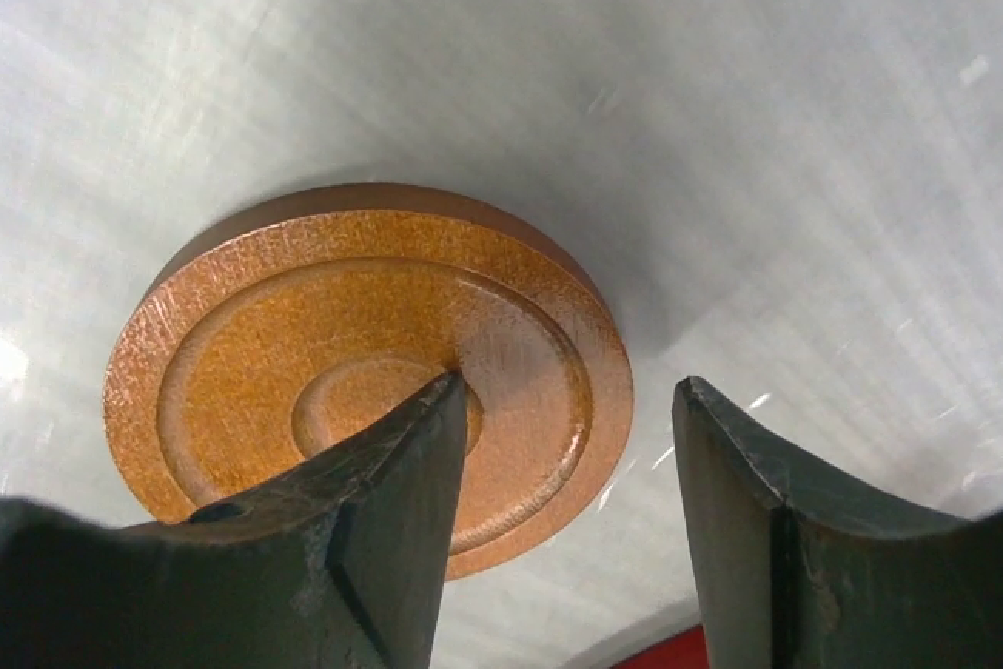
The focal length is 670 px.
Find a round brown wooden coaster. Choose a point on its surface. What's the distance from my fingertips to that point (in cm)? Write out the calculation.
Where the fingertips would meet: pixel (566, 388), depth ≈ 14.9 cm
Round brown wooden coaster: pixel (364, 287), depth ≈ 12.6 cm
Forward = object depth - fingertip depth = 12.6 - 14.9 = -2.3 cm
Right of the fingertips ≈ -3.8 cm
Down from the fingertips ≈ -2.2 cm
Straight-line distance = √(forward² + right² + down²) = √((-2.3)² + (-3.8)² + (-2.2)²) = 5.0 cm
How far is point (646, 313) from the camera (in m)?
0.152
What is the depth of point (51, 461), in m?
0.146
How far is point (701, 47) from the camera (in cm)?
12.0
